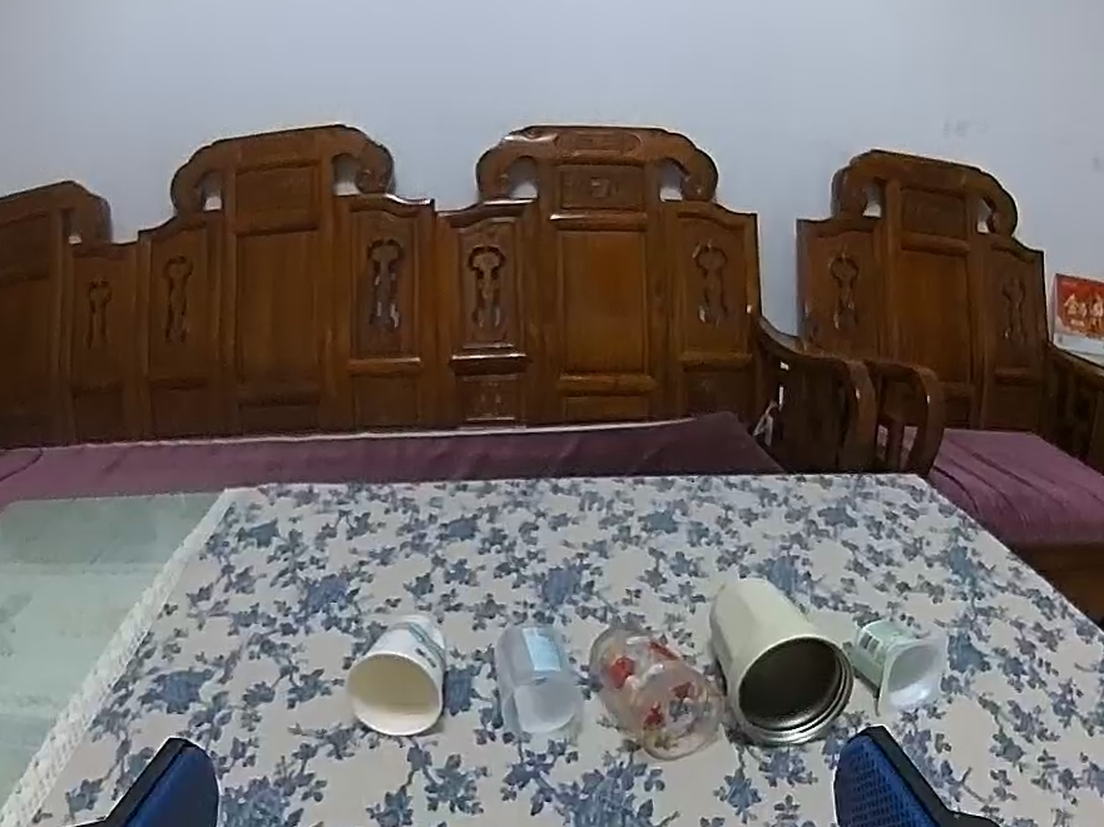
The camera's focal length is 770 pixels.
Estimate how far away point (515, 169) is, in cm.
154.8
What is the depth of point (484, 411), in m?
1.641
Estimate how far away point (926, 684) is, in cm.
56.1
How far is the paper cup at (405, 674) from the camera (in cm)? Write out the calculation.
Real size: about 6.8 cm
Edge pixels: (351, 670), (443, 678)
Size in pixels = sqrt((443 - 351)^2 + (678 - 670)^2) = 92 px
Depth = focal length * real size / size in pixels = 770 * 6.8 / 92 = 56.9 cm
